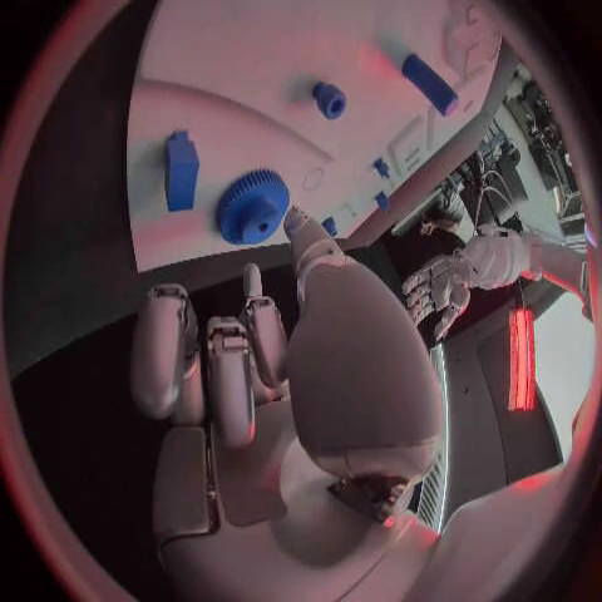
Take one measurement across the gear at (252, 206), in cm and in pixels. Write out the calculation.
Physical size ≈ 5.7 cm
Edges: (222, 237), (281, 179)
Size in pixels = √((281 − 222)² + (237 − 179)²) = 83 px
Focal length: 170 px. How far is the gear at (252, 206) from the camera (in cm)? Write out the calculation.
Depth = focal length × physical size ÷ size in pixels = 170 × 5.7 ÷ 83 = 11.7 cm
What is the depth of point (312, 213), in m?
0.207
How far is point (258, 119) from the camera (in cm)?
7.3
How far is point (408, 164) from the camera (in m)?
0.214
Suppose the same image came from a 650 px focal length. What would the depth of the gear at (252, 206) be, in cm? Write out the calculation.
Depth = focal length × physical size ÷ size in pixels = 650 × 5.7 ÷ 83 = 44.6 cm
